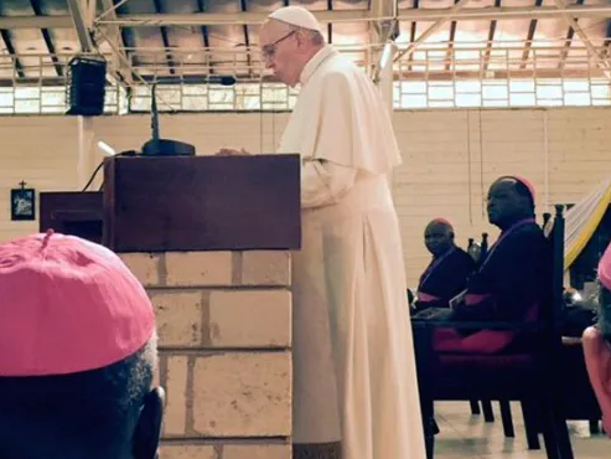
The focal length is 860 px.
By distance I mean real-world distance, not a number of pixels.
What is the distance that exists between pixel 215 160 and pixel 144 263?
10.4 inches

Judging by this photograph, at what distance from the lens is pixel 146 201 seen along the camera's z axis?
182 centimetres

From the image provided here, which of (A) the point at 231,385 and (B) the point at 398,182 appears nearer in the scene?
(A) the point at 231,385

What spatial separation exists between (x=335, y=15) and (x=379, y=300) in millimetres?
8169

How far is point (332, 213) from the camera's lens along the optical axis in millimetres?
2163

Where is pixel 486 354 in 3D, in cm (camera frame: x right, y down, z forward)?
(67, 46, 323)

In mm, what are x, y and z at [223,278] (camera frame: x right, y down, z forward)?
(-174, 104, 1832)

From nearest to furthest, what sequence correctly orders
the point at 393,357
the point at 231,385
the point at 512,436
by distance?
the point at 231,385 → the point at 393,357 → the point at 512,436

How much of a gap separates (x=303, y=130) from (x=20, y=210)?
354 inches

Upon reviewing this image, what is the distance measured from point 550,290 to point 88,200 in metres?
1.77

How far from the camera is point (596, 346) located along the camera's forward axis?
64 centimetres

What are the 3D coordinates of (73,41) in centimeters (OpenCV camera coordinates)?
(-291, -236, 1068)

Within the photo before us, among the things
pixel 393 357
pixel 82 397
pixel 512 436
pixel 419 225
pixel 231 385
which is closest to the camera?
pixel 82 397

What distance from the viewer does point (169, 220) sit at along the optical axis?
71.9 inches

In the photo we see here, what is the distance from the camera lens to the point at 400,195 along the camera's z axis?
34.0ft

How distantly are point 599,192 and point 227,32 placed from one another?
482 cm

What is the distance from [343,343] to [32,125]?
31.0ft

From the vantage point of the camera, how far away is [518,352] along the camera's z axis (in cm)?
323

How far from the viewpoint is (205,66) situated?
36.0 ft

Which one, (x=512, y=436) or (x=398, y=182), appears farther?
(x=398, y=182)

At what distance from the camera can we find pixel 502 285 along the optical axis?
333 centimetres

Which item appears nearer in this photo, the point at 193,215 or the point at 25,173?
the point at 193,215

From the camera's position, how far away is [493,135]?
10439 millimetres
